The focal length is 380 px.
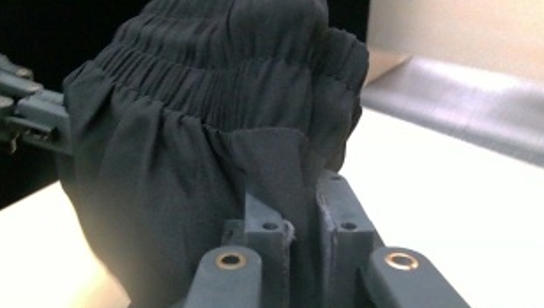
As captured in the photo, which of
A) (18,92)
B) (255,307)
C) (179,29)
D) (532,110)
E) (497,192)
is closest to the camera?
(255,307)

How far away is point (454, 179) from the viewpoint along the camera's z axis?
17.66 inches

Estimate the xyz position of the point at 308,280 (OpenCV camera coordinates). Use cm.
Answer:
(0.9, 3.1, 9.4)

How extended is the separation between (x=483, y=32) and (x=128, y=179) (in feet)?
5.218

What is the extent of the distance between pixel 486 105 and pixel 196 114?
1717 mm

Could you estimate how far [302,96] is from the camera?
0.368 ft

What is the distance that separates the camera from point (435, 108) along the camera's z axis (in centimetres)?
177.2

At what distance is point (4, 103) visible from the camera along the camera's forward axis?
7.71 inches

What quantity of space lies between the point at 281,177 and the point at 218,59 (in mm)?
58

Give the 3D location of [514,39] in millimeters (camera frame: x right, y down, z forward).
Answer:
(834, -390, 1369)

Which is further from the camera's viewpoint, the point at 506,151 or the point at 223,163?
the point at 506,151

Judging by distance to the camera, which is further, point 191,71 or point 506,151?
point 506,151

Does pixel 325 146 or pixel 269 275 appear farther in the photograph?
pixel 325 146

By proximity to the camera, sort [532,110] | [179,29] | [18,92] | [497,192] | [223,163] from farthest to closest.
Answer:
[532,110] → [497,192] → [18,92] → [179,29] → [223,163]

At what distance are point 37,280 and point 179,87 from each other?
0.378 m

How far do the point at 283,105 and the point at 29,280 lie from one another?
425mm

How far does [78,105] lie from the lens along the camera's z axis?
160mm

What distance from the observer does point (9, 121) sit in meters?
0.188

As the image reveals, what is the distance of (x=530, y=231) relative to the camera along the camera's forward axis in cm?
37.6

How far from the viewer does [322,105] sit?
13.2cm

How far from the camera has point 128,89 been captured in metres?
0.156

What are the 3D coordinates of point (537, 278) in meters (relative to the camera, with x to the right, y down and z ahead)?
(0.231, 0.108, 0.333)

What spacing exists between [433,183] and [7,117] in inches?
16.38
